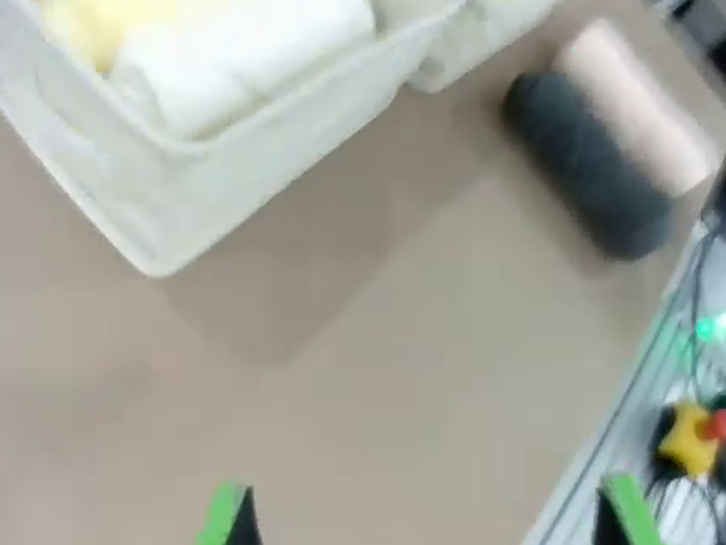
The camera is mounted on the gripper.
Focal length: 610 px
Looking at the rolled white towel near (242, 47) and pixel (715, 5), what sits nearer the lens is the rolled white towel near (242, 47).
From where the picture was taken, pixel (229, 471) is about 35.8 cm away.
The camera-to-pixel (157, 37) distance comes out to 36.1 cm.
